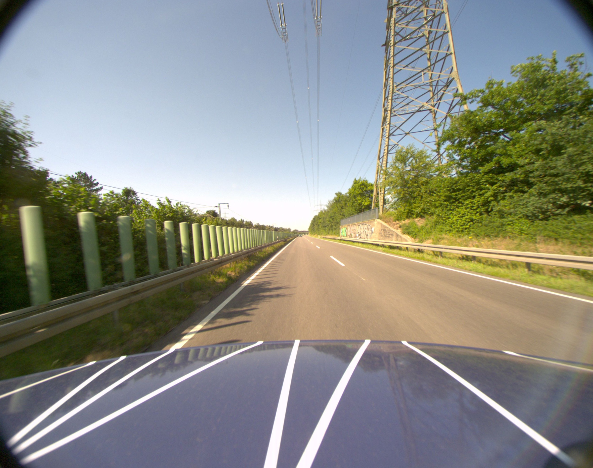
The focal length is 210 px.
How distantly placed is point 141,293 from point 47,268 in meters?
2.35

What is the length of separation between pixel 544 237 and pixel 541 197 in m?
2.70

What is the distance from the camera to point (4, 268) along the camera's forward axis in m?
3.48

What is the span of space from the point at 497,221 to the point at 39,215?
56.0 ft

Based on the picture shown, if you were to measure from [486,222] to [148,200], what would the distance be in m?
65.2

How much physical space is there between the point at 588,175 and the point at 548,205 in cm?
191

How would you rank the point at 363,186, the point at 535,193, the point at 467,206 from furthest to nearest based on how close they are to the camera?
the point at 363,186 > the point at 467,206 > the point at 535,193

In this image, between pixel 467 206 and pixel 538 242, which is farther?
pixel 467 206

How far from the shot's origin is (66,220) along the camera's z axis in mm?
5343

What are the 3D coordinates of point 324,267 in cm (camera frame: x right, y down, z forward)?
(128, 150, 1000)

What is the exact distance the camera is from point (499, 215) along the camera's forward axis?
10.9m

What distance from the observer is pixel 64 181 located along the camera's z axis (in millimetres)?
6008

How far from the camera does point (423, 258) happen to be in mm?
11340

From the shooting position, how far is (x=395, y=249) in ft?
51.6

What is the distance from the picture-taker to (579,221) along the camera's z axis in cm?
815

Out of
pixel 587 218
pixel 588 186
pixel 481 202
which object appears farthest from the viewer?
pixel 481 202

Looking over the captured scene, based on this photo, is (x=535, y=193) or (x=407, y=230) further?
(x=407, y=230)

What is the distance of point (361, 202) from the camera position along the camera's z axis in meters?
39.1

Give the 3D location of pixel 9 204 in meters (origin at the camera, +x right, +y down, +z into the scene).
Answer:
(-5.50, -0.61, 3.97)

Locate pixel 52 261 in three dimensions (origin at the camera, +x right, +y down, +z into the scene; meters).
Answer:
(-5.28, 0.55, 4.48)

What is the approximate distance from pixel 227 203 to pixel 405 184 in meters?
25.1

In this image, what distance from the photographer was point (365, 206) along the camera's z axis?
39704mm

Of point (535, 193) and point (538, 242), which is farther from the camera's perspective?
point (535, 193)
